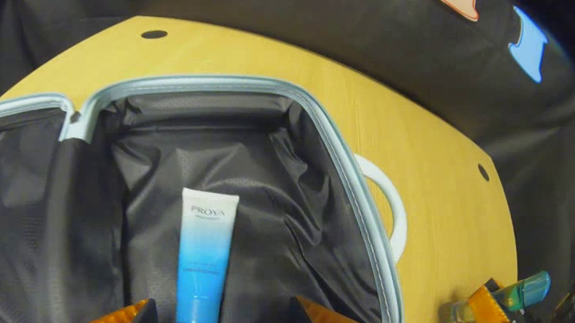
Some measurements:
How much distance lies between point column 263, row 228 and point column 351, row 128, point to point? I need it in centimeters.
24.9 cm
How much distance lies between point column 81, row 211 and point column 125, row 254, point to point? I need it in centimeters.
5.9 cm
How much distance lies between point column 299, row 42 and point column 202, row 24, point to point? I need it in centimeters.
22.2 cm
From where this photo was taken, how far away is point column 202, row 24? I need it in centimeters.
49.4 cm
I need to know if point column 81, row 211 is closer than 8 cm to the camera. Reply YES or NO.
NO
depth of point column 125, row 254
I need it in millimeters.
153 mm
